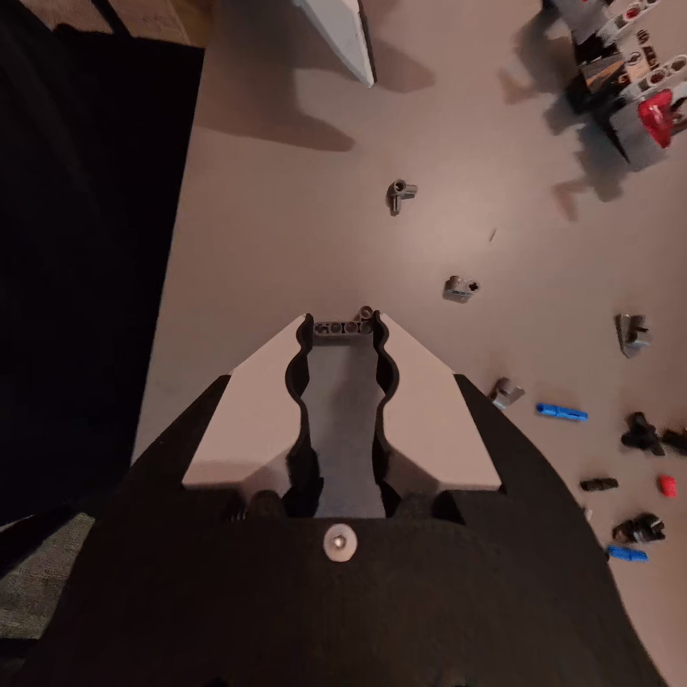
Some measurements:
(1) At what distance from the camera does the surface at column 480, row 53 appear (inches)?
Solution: Close to 6.5 inches.
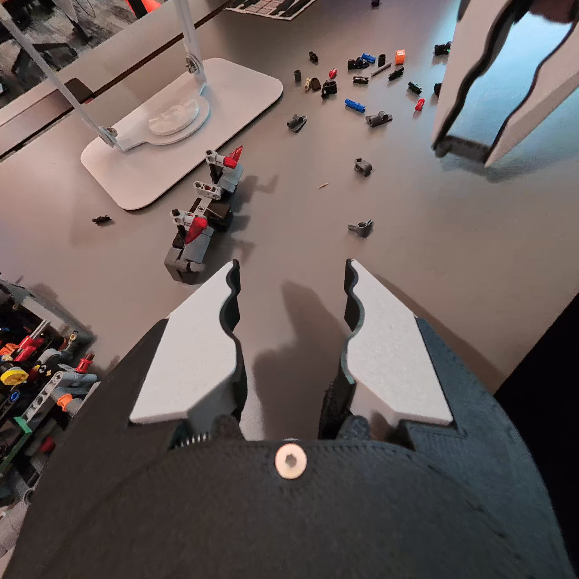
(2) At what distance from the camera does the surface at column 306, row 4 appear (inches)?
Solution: Close to 13.8 inches.
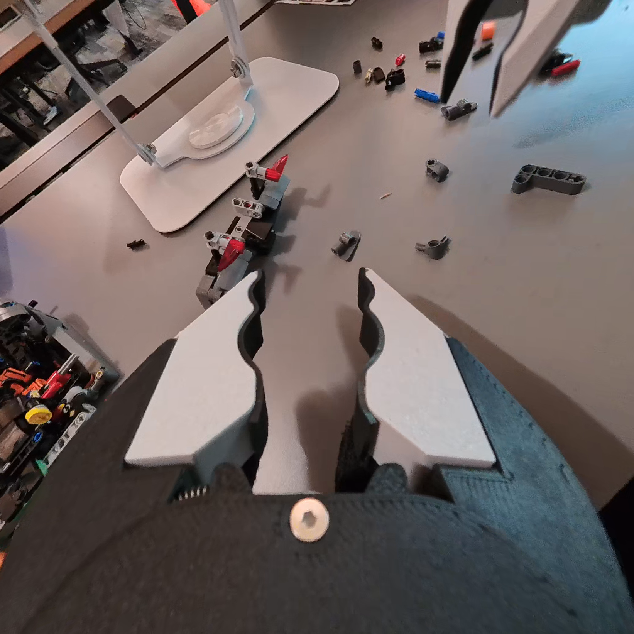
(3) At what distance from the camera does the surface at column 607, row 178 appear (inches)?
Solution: Close to 6.6 inches.
